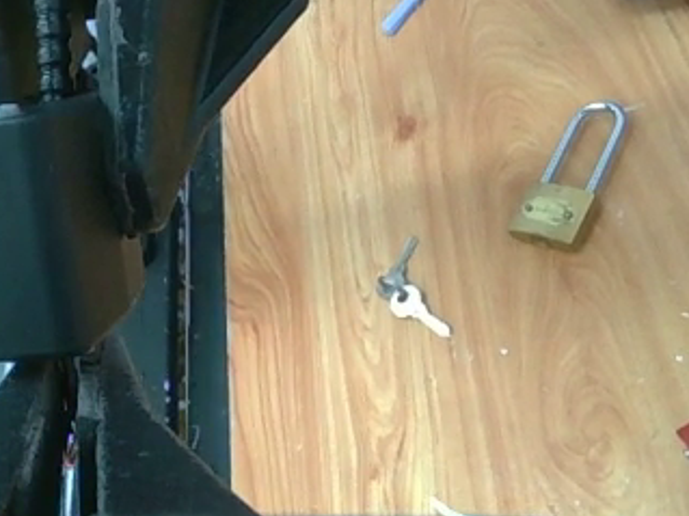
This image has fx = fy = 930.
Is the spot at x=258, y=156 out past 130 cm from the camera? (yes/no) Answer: no
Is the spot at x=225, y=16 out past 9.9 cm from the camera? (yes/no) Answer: yes
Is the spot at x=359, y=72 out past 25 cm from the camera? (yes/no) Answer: yes
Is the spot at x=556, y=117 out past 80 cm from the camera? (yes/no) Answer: no
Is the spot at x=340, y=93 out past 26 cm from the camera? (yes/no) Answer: yes
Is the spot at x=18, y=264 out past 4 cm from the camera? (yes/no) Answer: yes
